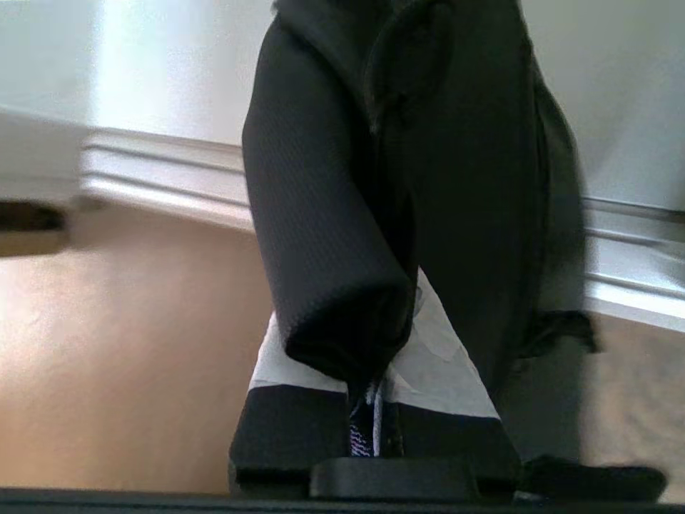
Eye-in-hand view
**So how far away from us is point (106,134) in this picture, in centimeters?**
69.4

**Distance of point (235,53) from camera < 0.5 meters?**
Nope

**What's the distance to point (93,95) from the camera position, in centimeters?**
67.0

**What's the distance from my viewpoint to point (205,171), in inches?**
24.9

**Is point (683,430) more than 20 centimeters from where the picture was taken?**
Yep

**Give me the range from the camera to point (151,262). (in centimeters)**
77.1

